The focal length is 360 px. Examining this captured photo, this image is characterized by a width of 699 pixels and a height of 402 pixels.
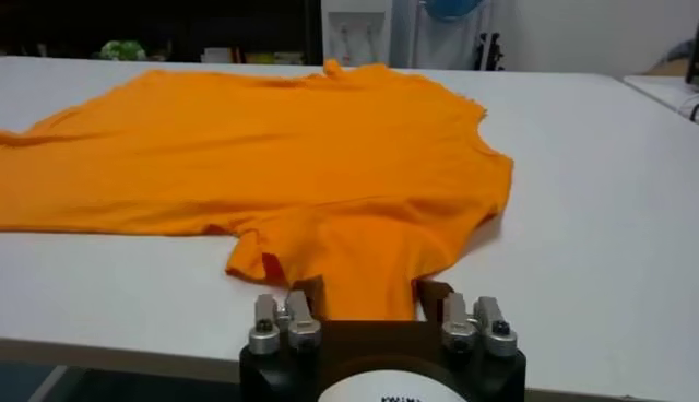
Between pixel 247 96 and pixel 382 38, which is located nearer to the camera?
pixel 247 96

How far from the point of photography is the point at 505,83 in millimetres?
594

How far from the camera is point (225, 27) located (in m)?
1.872

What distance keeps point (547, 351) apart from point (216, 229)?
0.759 feet

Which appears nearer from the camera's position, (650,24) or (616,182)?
(616,182)

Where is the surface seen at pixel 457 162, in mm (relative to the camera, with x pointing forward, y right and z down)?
(362, 103, -43)

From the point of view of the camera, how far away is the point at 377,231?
0.876 ft

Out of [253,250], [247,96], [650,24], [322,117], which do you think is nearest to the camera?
[253,250]

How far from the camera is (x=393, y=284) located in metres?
0.225

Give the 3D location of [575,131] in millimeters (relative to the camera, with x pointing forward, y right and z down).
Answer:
(434, 268, -89)

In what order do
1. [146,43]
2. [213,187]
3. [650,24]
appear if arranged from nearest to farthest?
[213,187] → [650,24] → [146,43]

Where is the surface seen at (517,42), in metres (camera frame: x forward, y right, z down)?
(1.802, 0.820, -0.817)

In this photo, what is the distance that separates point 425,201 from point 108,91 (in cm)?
53.5

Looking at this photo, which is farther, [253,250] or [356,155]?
[356,155]

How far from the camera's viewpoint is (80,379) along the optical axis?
2.928 ft

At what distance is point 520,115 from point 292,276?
1.300 feet

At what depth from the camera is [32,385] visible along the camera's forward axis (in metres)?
0.865

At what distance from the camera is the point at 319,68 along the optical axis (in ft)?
2.189

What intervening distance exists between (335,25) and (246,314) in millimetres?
1531

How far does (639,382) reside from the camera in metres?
0.178

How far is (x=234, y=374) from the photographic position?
0.625 feet

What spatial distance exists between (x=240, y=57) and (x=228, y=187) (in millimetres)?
1792

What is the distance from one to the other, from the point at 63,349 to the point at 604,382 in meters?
0.284
